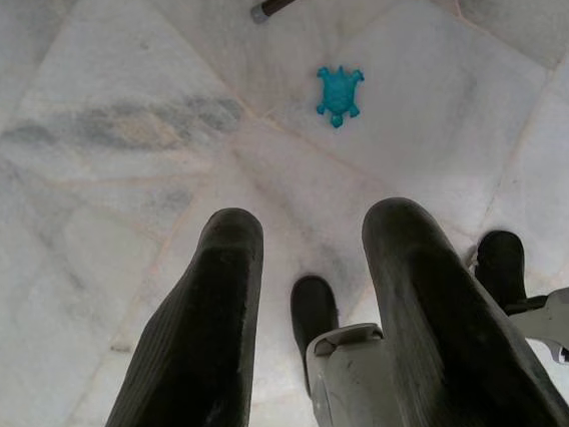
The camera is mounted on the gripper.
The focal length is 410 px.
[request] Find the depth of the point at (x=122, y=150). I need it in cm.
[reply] 63.6 cm
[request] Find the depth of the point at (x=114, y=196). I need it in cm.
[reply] 63.7 cm
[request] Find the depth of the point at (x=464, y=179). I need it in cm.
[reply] 62.7 cm
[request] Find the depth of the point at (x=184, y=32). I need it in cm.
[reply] 63.1 cm
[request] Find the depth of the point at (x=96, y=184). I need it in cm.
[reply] 63.8 cm
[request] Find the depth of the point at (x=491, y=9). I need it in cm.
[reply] 62.7 cm
